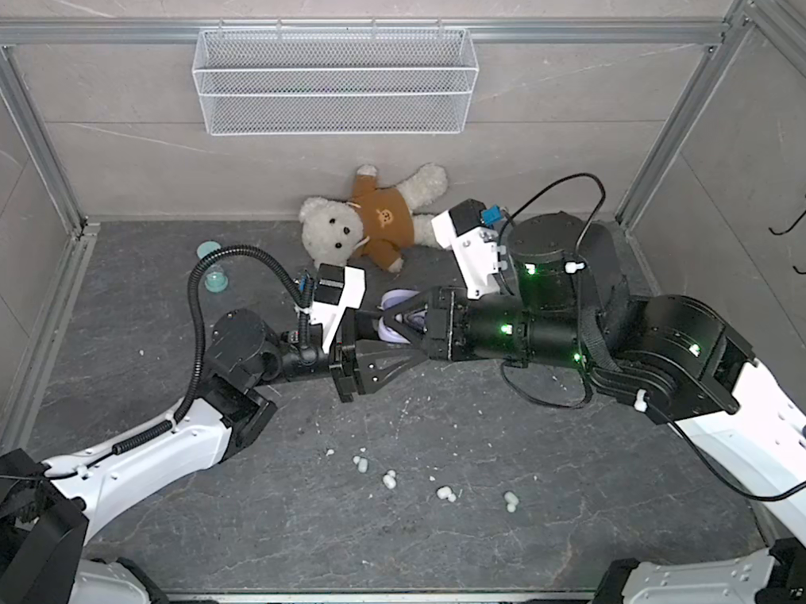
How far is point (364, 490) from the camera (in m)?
0.87
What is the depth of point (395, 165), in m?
1.17
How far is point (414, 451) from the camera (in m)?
0.92
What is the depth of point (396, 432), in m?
0.93
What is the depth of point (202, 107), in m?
0.92
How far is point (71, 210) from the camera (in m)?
1.22
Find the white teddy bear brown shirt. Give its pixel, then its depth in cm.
(333, 232), 108.9 cm
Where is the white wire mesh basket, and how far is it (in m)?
(238, 77), 0.919 m
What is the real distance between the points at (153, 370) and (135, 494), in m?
0.52
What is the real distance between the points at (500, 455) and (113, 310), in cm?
73.4
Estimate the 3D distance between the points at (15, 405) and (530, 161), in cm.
106.4
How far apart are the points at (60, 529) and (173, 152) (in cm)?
83.5
